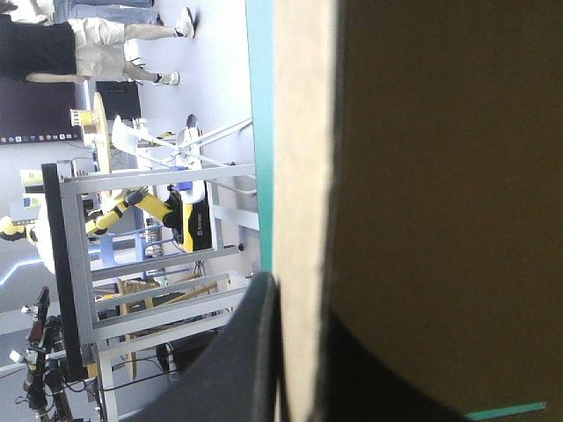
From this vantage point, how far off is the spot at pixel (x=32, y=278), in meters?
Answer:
4.587 meters
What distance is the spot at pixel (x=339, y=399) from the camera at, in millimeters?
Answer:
63 millimeters
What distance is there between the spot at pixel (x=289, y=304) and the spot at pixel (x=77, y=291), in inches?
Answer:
62.6 inches
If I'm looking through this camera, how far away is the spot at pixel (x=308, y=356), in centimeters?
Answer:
7.7 centimeters
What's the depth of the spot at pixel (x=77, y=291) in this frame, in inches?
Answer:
59.0 inches
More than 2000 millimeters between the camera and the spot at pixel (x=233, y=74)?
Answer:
Yes
